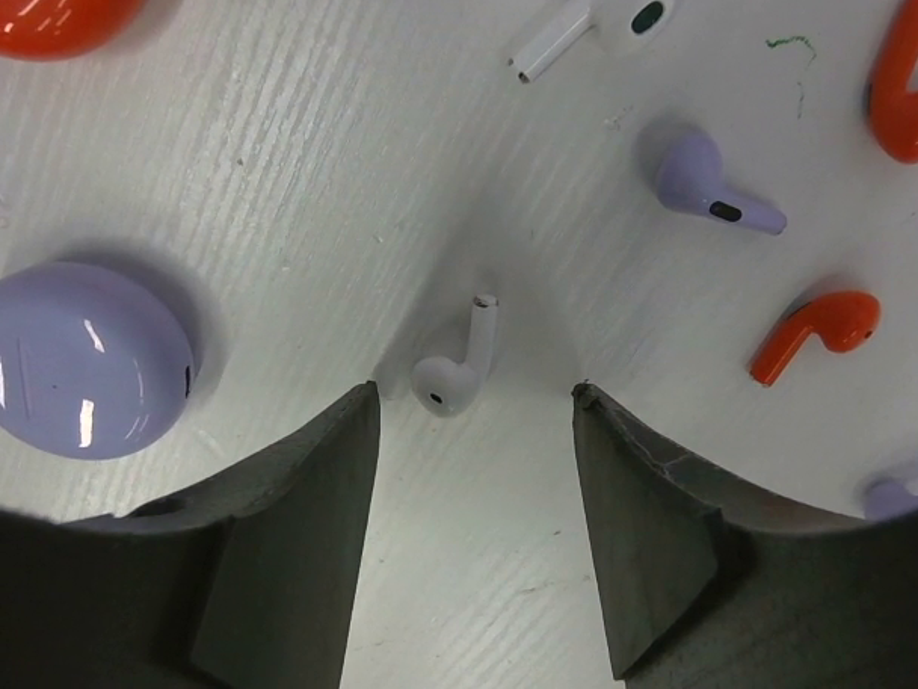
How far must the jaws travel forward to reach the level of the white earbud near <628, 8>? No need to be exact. 0.03 metres
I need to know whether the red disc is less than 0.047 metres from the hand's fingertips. Nope
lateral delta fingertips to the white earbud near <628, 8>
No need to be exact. 0.03 metres right
